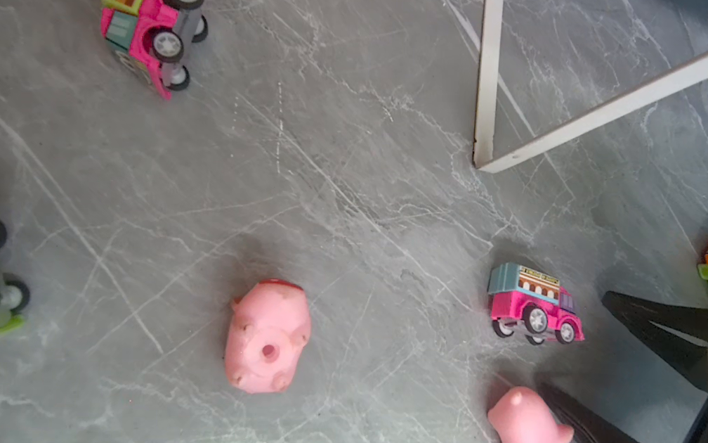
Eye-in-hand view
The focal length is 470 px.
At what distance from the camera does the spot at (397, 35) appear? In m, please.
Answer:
Maybe 0.254 metres.
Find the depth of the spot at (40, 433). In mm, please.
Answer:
194 millimetres or so.
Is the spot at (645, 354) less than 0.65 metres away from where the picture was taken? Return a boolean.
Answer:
True
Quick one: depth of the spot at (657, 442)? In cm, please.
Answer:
28.5 centimetres from the camera.
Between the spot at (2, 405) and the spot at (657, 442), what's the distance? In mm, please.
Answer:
Roughly 350 millimetres.
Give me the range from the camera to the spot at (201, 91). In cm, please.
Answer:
About 22.3 centimetres.
